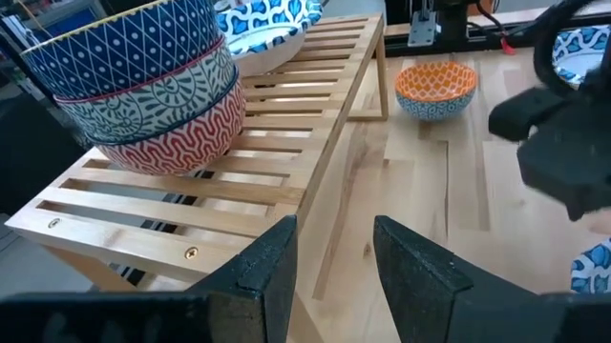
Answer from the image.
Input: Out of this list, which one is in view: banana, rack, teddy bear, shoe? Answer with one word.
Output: Rack
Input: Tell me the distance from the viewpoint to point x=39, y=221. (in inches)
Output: The camera sees point x=39, y=221 at a depth of 10.0 inches.
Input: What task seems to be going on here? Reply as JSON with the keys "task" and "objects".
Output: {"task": "handling or arranging dishes on and around a wooden rack", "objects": ["patterned bowls", "wooden rack"]}
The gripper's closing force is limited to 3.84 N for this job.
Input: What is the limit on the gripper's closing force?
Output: The gripper's closing force is limited to 3.84 N.
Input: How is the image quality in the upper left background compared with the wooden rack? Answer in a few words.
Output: Darker and less clear
